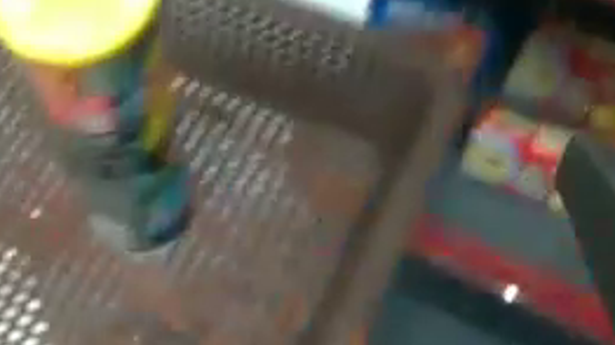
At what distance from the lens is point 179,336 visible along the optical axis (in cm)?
47.4

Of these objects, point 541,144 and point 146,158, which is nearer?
point 146,158

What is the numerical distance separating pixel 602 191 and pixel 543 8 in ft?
2.387

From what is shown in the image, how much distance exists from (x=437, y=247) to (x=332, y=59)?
0.368 m

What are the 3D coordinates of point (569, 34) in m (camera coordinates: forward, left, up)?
(0.778, -0.243, 0.131)

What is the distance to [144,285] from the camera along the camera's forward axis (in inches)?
19.21

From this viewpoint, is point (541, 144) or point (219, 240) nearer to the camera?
point (219, 240)

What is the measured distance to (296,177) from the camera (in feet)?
1.722

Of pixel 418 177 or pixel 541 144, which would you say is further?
pixel 541 144

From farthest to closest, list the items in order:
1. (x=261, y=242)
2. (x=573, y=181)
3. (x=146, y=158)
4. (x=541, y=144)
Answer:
1. (x=541, y=144)
2. (x=261, y=242)
3. (x=146, y=158)
4. (x=573, y=181)

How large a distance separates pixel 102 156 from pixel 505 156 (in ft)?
1.629

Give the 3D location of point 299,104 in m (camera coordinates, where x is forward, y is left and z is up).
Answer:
(0.526, 0.007, 0.046)

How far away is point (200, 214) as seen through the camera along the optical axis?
513 millimetres

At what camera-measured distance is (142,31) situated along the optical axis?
1.083 feet

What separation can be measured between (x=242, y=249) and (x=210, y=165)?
0.064 meters

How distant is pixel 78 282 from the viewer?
485 mm

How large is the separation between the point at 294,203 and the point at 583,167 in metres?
0.391

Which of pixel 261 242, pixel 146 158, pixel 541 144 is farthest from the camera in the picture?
pixel 541 144

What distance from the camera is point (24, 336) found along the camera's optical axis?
467 mm

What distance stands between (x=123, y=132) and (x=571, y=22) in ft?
1.848

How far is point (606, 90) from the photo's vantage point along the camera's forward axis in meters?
0.800

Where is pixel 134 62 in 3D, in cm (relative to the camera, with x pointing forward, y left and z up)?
(33.9, 7.6, 4.9)

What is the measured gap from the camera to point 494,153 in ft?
2.578
